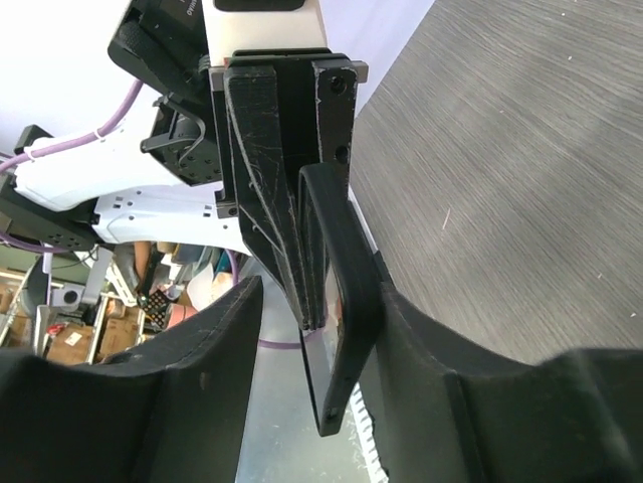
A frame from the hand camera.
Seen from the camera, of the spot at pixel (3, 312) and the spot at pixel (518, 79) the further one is the spot at pixel (3, 312).
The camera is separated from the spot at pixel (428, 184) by 48 cm.
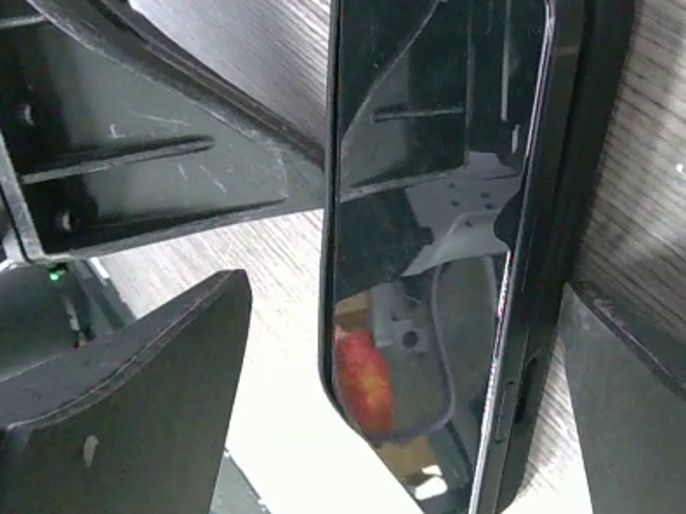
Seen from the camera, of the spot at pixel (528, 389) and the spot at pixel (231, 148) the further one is the spot at pixel (231, 148).
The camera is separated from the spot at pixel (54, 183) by 19 cm.
